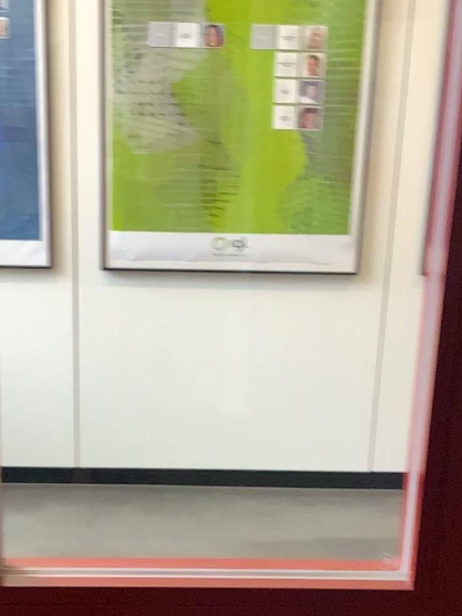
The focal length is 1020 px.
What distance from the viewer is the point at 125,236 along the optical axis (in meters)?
3.52

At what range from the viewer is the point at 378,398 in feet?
12.6

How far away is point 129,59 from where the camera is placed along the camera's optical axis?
135 inches

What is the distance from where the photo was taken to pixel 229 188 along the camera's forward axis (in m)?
3.55

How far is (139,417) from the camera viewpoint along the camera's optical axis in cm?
375

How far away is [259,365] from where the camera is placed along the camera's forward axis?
3.77m

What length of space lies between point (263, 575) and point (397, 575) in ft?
0.44

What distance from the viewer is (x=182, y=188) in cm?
356

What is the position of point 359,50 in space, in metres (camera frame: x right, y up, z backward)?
(0.43, 0.86, -3.51)

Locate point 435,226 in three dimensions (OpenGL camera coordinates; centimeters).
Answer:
(18, 7, -90)

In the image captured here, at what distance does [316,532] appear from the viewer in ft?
12.0

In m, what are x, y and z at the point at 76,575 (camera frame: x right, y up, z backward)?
(-0.15, -0.26, -0.98)

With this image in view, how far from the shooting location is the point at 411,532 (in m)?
0.99
